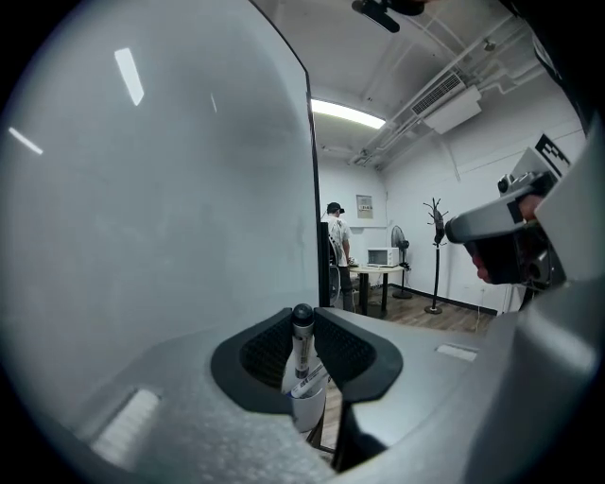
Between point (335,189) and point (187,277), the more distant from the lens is point (335,189).
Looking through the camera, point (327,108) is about 1.52 m away.
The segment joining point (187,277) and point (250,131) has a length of 0.17 m.
